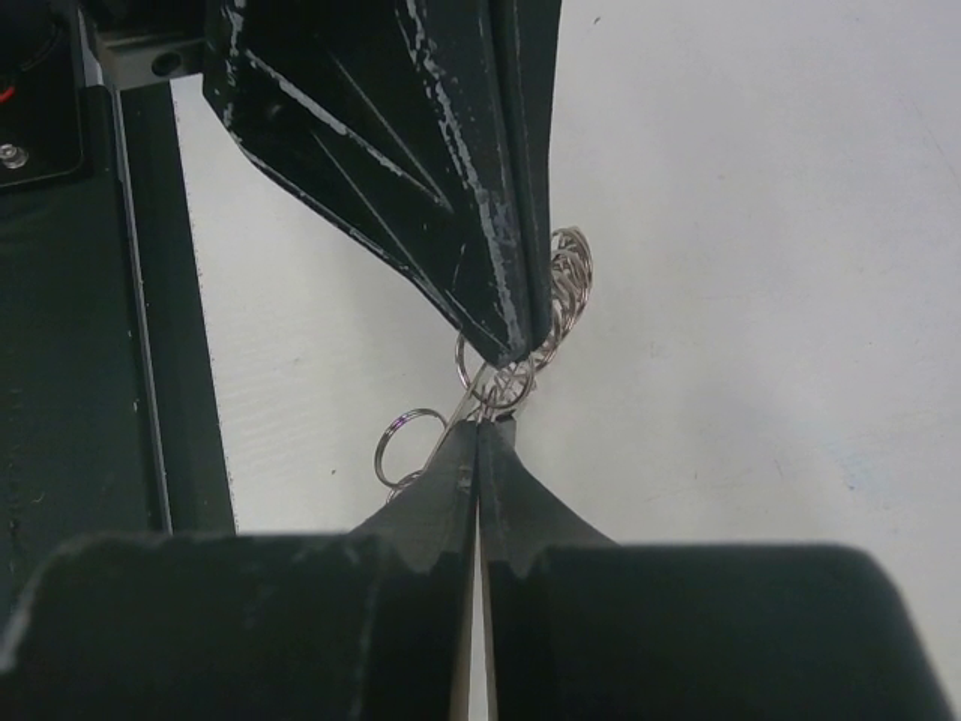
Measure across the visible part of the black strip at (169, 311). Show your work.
Real span ≈ 3.0 cm
Endpoints: (146, 315), (202, 306)
Apparent span = √((202 − 146)² + (315 − 306)²) = 57 px
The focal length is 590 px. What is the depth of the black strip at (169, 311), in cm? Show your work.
Distance = focal length × real span ÷ apparent span = 590 × 3.0 ÷ 57 = 31.1 cm
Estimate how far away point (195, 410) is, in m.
0.296
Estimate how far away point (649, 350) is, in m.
0.310
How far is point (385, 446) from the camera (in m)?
0.291
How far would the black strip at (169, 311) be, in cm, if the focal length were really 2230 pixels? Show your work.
Distance = focal length × real span ÷ apparent span = 2230 × 3.0 ÷ 57 = 117.4 cm
